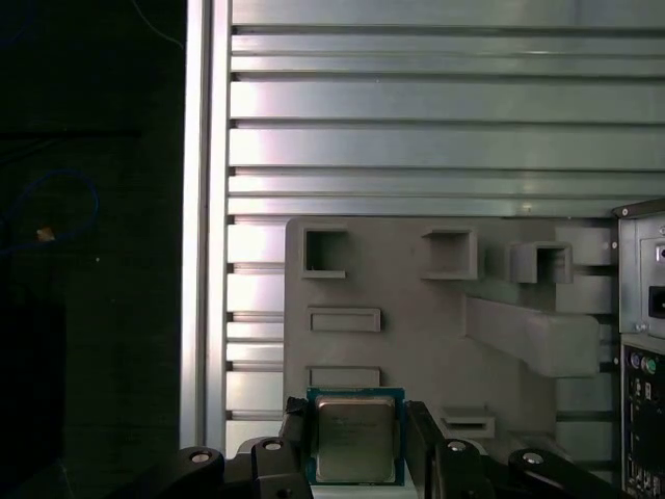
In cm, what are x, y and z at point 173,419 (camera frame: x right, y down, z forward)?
(-45.3, 46.7, 117.6)

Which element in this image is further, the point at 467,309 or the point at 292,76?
the point at 292,76

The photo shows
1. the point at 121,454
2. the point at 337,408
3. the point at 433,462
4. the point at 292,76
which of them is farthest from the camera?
the point at 121,454

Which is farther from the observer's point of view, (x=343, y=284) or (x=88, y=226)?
(x=88, y=226)

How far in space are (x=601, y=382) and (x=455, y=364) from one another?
0.405 ft

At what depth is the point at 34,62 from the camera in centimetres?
121.3

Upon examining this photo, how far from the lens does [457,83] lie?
1.118ft

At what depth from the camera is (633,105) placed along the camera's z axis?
339mm

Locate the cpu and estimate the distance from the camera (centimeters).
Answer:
[355,446], 15.2 centimeters

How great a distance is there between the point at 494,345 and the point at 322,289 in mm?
133

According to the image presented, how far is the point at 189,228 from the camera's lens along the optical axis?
33.7 centimetres

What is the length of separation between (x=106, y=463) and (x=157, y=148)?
0.92m

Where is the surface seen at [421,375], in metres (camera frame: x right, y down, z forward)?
(0.072, 0.094, 0.327)

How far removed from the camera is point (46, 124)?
1.21 metres

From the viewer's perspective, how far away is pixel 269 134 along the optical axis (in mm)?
342

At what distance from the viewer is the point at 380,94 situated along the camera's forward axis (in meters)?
0.34

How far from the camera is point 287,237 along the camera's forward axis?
0.34 m

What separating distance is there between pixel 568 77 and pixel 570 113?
3.1 cm
